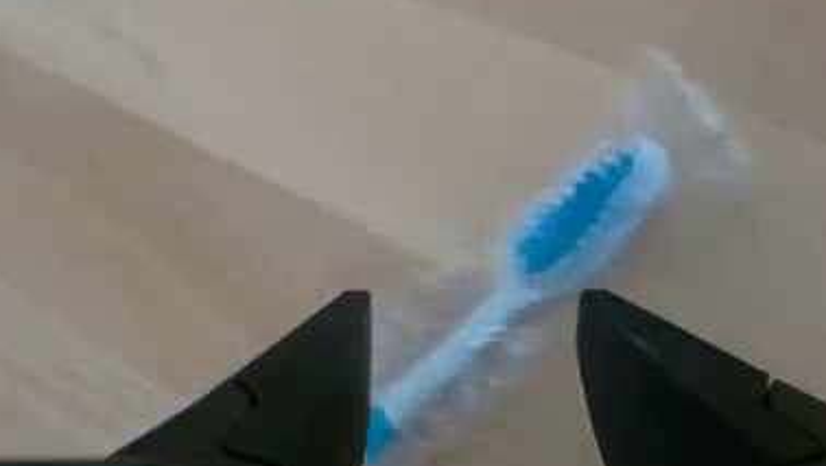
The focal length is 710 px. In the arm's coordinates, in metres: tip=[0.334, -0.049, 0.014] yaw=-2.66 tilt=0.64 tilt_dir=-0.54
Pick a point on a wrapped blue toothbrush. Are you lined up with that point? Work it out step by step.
Wrapped blue toothbrush: at (545, 272)
Going straight down, the gripper lands at: (503, 317)
Error right in the image ≈ 0.009 m
Error up in the image ≈ 0.008 m
Image right, in the arm's axes = (cos(yaw), sin(yaw)) = (cos(-2.66), sin(-2.66)) = (-0.886, -0.463)
Image up, in the arm's axes = (-sin(yaw), cos(yaw)) = (0.463, -0.886)
Move = error right × image right + error up × image up = 0.009 × (-0.886, -0.463) + 0.008 × (0.463, -0.886) = (-0.004, -0.011) m
Target = tip + move = (0.334, -0.049) + (-0.004, -0.011) = (0.330, -0.060) m
Length of the move = √((-0.004)² + (-0.011)²) = 0.012 m
Lined up (within 0.02 m)? 0.012 < 0.02, so yes
